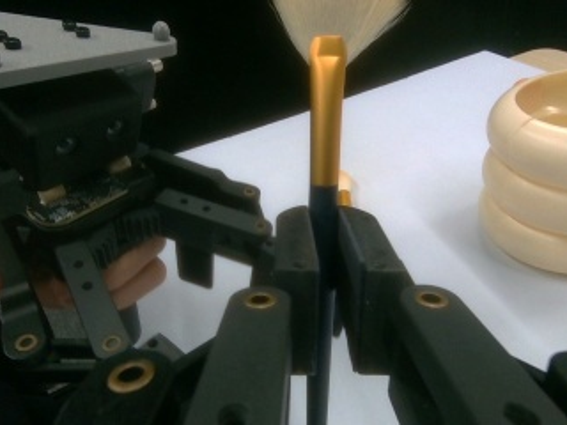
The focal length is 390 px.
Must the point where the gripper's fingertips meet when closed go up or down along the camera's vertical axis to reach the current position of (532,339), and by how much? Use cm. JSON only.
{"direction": "down", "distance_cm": 6.5}

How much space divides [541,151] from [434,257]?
102 mm

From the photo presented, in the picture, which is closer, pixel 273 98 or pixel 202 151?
pixel 202 151

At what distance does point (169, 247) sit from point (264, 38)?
293 millimetres

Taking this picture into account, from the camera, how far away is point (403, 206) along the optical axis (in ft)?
1.054

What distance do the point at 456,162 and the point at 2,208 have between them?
1.113 feet

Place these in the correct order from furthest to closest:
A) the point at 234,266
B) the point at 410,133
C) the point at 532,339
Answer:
1. the point at 410,133
2. the point at 234,266
3. the point at 532,339

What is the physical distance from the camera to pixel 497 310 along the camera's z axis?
23.1 cm

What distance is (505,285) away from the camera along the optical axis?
24.3cm

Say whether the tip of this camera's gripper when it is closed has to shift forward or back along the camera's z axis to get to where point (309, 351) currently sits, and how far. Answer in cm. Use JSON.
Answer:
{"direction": "back", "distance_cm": 3.9}

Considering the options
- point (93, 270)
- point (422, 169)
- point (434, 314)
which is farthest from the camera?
point (422, 169)

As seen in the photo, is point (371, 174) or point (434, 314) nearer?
point (434, 314)

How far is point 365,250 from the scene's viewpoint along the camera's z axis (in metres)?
0.077

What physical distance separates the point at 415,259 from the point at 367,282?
0.721 feet

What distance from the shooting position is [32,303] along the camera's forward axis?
0.116m

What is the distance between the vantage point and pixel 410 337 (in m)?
0.062

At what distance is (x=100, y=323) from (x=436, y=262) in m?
0.230

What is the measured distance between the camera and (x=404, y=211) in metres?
0.316

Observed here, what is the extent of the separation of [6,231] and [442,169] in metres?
0.326

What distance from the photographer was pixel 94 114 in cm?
14.2

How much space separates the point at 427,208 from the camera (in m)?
0.313

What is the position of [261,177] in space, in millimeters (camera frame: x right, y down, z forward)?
(-23, -36, 400)

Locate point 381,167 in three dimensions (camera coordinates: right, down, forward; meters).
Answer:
(0.095, -0.044, 0.370)

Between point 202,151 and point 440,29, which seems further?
point 440,29

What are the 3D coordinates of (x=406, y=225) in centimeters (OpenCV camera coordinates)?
(9.7, 1.0, 30.4)

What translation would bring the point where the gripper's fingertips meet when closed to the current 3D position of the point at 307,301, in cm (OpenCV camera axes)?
(-0.5, 1.0, -4.0)

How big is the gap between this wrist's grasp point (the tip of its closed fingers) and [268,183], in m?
0.281
